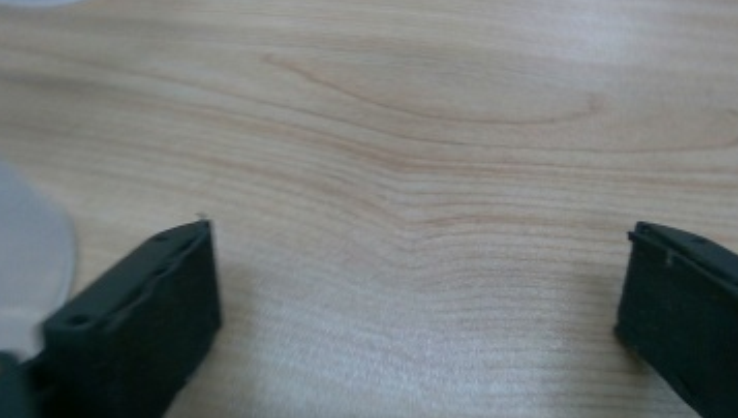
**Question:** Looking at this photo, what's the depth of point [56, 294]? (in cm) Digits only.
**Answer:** 9.5

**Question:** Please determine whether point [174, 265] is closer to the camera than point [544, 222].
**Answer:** yes

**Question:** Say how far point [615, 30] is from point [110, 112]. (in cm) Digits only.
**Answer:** 15.2

